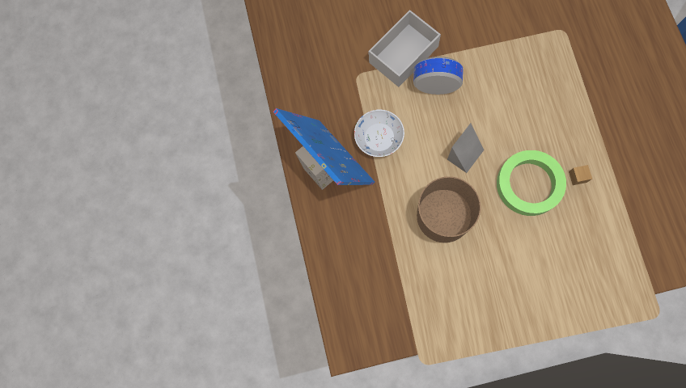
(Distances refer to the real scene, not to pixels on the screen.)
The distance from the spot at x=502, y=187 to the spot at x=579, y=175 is 12.9 cm.
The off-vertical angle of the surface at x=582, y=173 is 90°.
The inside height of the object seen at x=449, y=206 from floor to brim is 7.4 cm.
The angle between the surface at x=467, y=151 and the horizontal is 60°.
